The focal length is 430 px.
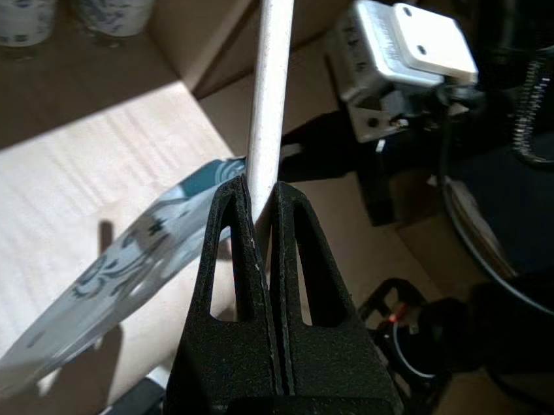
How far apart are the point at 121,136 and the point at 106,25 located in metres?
0.098

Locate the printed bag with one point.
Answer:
(117, 273)

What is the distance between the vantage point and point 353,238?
148.4 centimetres

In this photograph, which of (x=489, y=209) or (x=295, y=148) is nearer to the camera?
(x=295, y=148)

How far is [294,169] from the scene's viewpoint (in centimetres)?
29.0

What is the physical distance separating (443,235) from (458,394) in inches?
20.23

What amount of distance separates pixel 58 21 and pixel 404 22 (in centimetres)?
32.1

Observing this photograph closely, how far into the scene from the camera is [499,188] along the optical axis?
1.259 meters

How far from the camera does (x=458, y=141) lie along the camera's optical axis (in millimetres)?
259

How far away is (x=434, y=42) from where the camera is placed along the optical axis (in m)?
0.197

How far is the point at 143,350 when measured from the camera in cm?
31.7

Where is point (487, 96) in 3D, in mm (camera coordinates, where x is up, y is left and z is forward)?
(60, -113, 246)

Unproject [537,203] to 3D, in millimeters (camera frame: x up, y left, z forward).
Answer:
(9, -681, 1215)

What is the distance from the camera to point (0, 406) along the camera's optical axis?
25.3cm

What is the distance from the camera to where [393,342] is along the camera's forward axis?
544 mm

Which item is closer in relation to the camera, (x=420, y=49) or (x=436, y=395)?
(x=420, y=49)

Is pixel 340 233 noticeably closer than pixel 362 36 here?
No

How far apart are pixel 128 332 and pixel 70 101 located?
0.659 ft
